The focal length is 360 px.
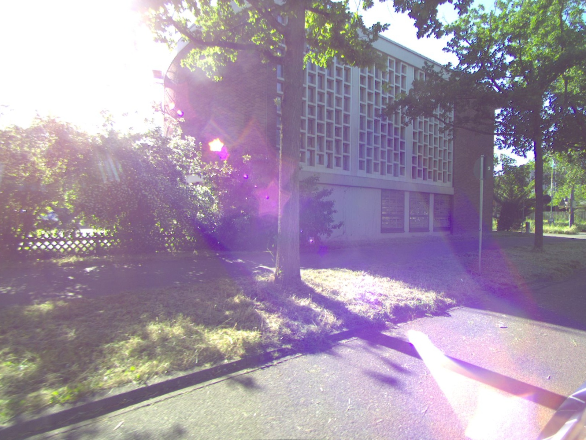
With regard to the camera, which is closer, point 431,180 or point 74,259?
point 74,259

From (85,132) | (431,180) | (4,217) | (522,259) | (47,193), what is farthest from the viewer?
(431,180)

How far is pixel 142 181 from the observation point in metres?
10.3

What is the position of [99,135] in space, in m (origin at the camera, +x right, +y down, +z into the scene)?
(-5.43, -2.28, 10.11)

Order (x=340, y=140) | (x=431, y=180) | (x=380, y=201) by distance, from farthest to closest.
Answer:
1. (x=431, y=180)
2. (x=380, y=201)
3. (x=340, y=140)

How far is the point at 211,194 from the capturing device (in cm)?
1410

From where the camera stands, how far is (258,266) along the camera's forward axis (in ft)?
30.8

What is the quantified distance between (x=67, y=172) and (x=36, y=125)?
1433mm

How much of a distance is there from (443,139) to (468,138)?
2.74 meters

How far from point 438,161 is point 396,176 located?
4511mm

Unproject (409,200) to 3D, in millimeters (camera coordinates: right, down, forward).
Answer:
(6734, -1081, 21039)

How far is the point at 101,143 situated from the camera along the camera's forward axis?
1019 cm

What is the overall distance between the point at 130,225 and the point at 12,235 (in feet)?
9.77

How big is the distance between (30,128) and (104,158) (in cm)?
182

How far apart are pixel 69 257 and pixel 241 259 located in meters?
4.57

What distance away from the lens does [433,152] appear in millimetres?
22490

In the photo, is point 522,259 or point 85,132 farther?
point 522,259

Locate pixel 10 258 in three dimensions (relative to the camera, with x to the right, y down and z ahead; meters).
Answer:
(-7.50, 0.99, 9.58)

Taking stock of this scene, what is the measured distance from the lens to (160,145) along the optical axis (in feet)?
32.4

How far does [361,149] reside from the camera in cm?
1870

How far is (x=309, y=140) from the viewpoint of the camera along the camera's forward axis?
16608 mm

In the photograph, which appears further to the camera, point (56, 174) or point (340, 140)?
point (340, 140)

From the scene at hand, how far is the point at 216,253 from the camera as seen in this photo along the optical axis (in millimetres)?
11331
